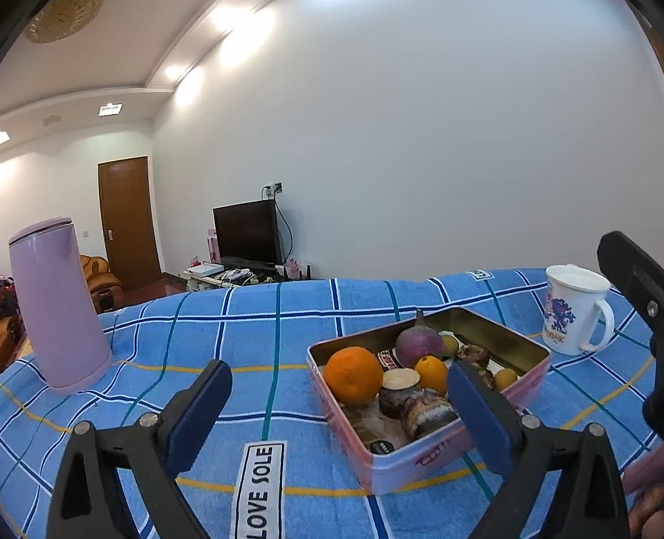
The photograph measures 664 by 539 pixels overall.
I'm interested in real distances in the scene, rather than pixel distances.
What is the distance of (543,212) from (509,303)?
878 mm

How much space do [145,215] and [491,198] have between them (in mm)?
4514

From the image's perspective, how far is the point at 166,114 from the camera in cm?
292.8

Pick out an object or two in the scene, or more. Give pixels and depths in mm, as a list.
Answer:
- smaller orange (431, 371): 213 mm
- small yellowish fruit (449, 344): 272 mm
- stem (419, 318): 276 mm
- big orange (352, 374): 194 mm
- blue checked cloth (256, 334): 330 mm
- pink tin (423, 457): 133 mm

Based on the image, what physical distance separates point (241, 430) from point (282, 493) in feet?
0.253

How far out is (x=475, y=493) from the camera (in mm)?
116

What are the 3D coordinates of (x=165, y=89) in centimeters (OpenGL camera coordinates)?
(-227.9, 250.7, -259.2)

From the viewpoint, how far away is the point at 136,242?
348.0cm

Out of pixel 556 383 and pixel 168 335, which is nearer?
pixel 556 383

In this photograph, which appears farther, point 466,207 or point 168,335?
point 466,207

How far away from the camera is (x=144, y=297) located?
123.52 inches

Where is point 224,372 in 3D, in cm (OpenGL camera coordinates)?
(-4.2, -3.9, -9.3)

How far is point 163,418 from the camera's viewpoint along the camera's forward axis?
61 mm

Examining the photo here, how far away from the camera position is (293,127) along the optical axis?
1610 millimetres

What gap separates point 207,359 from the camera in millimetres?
300

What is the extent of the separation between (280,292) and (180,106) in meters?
3.620

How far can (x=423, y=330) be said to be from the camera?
0.259 m

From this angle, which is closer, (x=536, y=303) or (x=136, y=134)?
(x=536, y=303)
